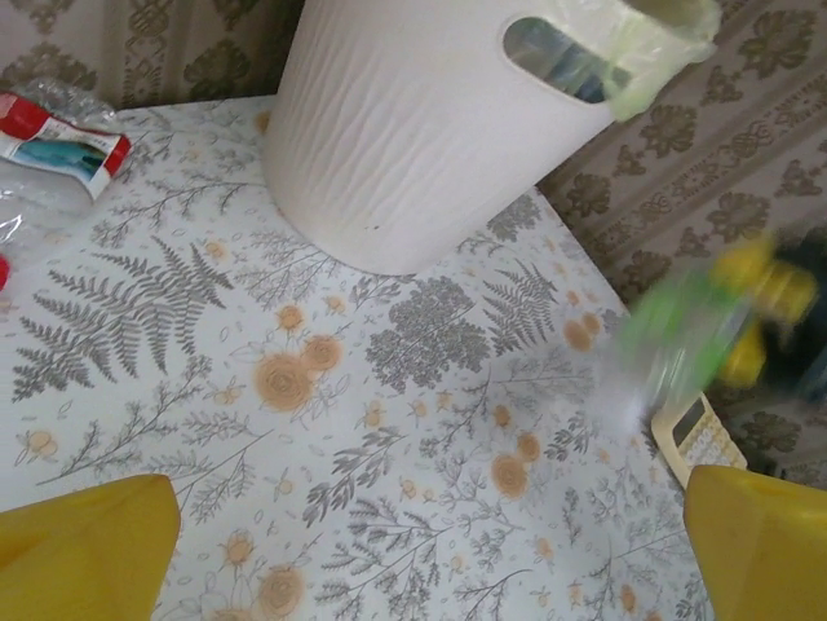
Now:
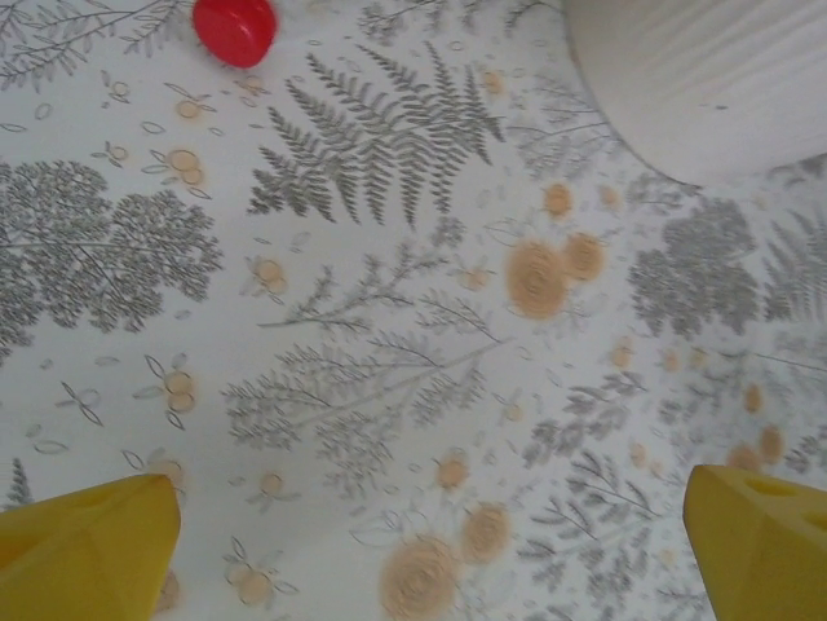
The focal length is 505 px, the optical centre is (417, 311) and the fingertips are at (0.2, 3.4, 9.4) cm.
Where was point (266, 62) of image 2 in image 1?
[13, 286]
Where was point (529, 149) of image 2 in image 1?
[257, 288]
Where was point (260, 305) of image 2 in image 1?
[35, 469]
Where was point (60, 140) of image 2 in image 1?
out of view
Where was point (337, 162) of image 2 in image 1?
[89, 342]
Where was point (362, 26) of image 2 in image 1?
[94, 239]
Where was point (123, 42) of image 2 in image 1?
out of view
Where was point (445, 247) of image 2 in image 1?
[197, 379]
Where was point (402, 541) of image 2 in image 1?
[204, 620]
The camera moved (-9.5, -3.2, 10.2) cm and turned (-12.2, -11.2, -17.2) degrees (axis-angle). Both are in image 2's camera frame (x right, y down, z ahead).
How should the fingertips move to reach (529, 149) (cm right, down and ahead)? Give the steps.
Match in image 1: (257, 288)
Lens distortion: small
With the camera's turn undone = (257, 288) rotated by (12.2, 11.2, 17.2) degrees = (385, 149)
Parallax in x = 385 - 529 = -144 px
Pixels from centre = 385 - 417 = -32 px
Depth = (focal length × move right - pixels from centre × move ahead) / parallax = (505 × (-9.5) - (-32) × 10.2) / (-144) = (-4797.5 - (-326.4)) / (-144) = -4471.1 / (-144) = 31.0 cm
Right of the camera = (x - centre x) × depth / focal length = (529 - 417) × 31.0 / 505 = 6.9 cm
Down from the camera = (y - centre y) × depth / focal length = (149 - 311) × 31.0 / 505 = -9.9 cm
Offset = (right, down, depth) - fingertips = (6.9, -9.9, 31.0) - (0.2, 3.4, 9.4) = (6.7, -13.3, 21.6) cm
Would closing now pinch that exact spot? no
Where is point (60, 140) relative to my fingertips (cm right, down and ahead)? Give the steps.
Match in image 1: out of view, so can't triangulate
Depth by eye ≈ 20.0 cm
Right of the camera ≈ -14.4 cm
Down from the camera ≈ -6.9 cm
Offset = (right, down, depth) - fingertips = (-14.4, -6.9, 20.0) - (0.2, 3.4, 9.4) = (-14.6, -10.3, 10.6) cm
Would closing now pinch that exact spot? no
